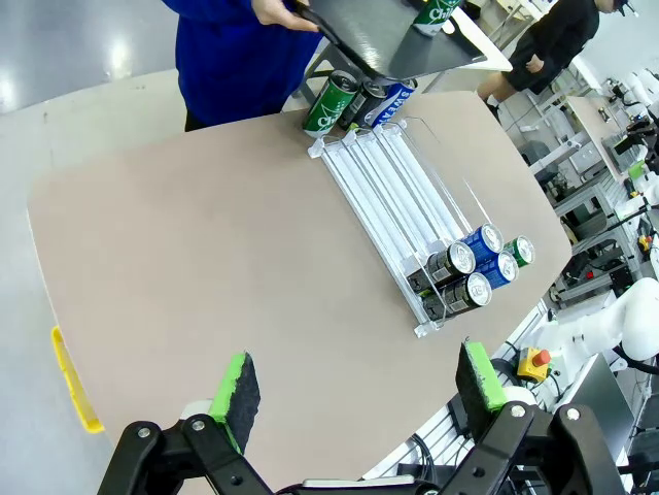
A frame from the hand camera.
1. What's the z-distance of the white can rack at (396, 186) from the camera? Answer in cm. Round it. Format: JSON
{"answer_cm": 70}
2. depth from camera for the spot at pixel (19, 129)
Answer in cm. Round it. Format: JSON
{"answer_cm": 119}
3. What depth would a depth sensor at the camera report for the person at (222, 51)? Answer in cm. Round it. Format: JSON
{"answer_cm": 57}
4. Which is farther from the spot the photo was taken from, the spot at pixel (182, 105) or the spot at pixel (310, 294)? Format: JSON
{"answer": "spot at pixel (182, 105)"}
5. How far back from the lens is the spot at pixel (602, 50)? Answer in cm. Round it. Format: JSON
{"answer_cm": 266}
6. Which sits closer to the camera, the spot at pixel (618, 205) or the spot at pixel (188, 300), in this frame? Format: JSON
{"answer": "spot at pixel (188, 300)"}
